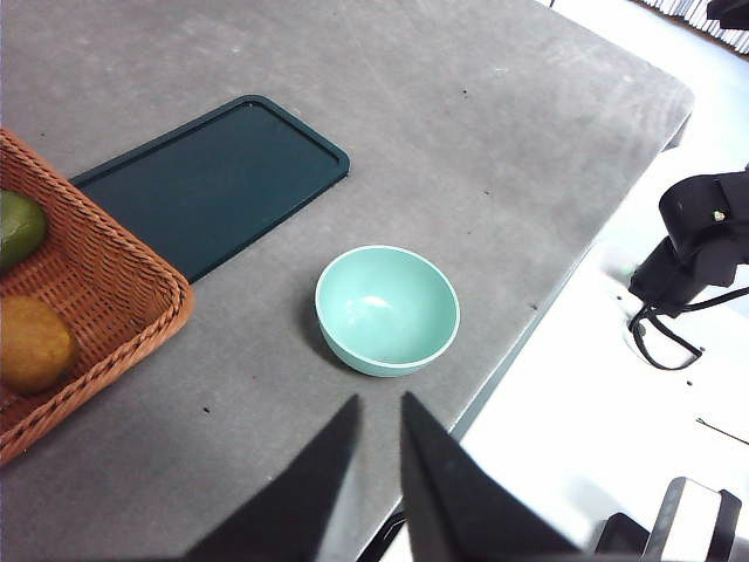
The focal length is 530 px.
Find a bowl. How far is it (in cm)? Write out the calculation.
Pixel: (386, 307)
Edge pixels: (323, 336), (449, 282)
Size in the image = sqrt((449 - 323)**2 + (336 - 282)**2) = 137 px
Actual size ~ 12.2 cm
Depth = focal length * actual size / size in the image = 530 * 12.2 / 137 = 47.2 cm
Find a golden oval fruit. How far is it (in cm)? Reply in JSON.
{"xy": [34, 342], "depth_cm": 35.5}
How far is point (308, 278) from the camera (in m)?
0.500
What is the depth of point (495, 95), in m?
0.753
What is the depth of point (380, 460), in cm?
40.9
